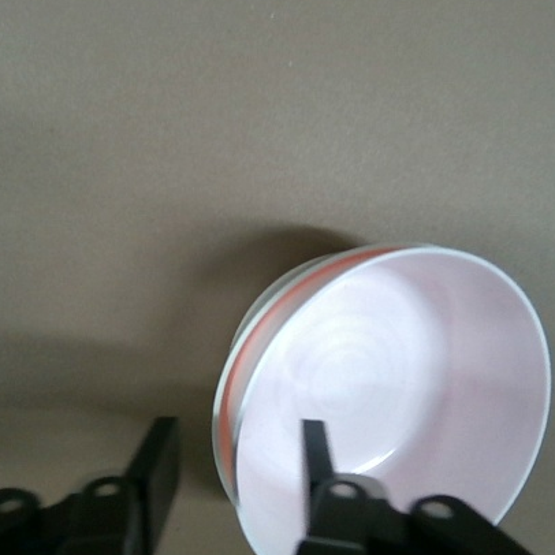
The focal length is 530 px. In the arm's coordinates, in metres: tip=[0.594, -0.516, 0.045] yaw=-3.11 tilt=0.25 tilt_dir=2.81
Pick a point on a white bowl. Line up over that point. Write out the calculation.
White bowl: pixel (412, 349)
Going straight down, the gripper lands at: (238, 470)
Gap right in the image ≈ 0.077 m
Gap up in the image ≈ 0.021 m
Image right, in the arm's axes = (cos(yaw), sin(yaw)) = (cos(-3.11), sin(-3.11)) = (-1.000, -0.032)
Image up, in the arm's axes = (-sin(yaw), cos(yaw)) = (0.032, -1.000)
Move = gap right × image right + gap up × image up = 0.077 × (-1.000, -0.032) + 0.021 × (0.032, -1.000) = (-0.076, -0.023) m
Target = tip + move = (0.594, -0.516) + (-0.076, -0.023) = (0.518, -0.539) m
Distance to move = √((-0.076)² + (-0.023)²) = 0.079 m
Already lined up (within 0.02 m)? 0.079 ≥ 0.02, so no
